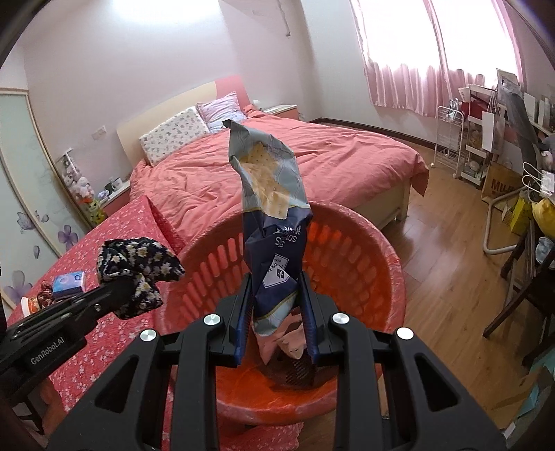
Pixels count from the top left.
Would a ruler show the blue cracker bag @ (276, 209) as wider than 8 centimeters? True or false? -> False
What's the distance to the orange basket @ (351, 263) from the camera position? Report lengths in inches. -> Around 10.8 inches
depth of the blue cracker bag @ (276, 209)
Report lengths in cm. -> Around 9.8 centimeters
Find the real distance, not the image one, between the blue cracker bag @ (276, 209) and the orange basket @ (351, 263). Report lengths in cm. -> Around 21.0 centimeters
